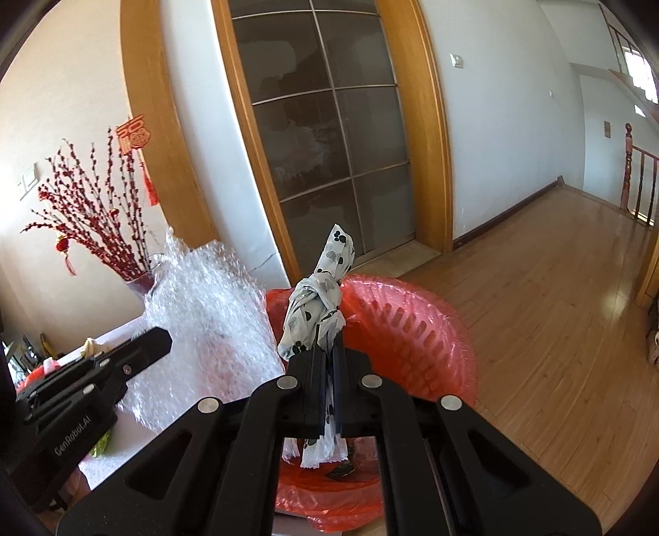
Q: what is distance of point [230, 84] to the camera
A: roughly 66.7 centimeters
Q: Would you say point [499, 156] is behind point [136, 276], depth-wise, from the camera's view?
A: yes
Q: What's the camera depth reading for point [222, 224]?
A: roughly 88.9 centimeters
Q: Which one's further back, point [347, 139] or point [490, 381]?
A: point [347, 139]
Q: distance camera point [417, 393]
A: roughly 33.5 centimeters
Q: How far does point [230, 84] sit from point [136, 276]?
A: roughly 69.5 centimeters
